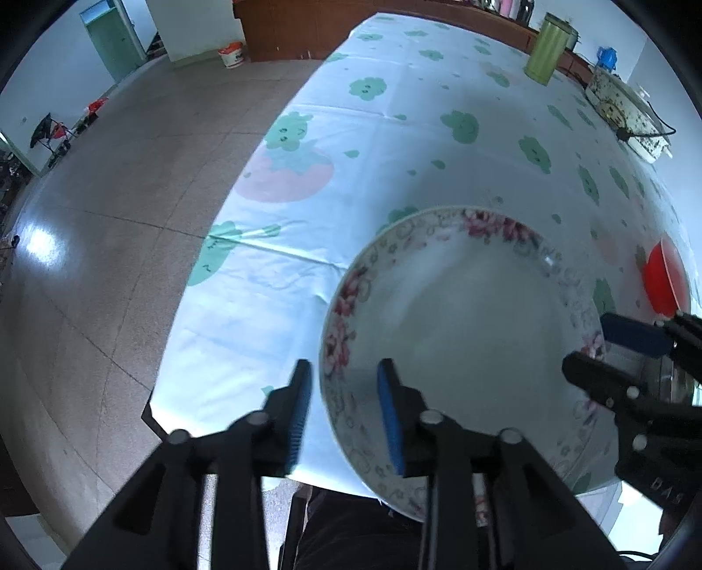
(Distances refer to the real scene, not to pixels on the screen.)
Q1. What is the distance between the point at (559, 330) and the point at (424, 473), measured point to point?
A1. roughly 0.14 m

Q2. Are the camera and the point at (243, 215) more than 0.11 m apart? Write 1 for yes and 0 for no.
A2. 1

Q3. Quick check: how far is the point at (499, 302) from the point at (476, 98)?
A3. roughly 0.30 m

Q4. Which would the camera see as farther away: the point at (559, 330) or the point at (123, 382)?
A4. the point at (123, 382)

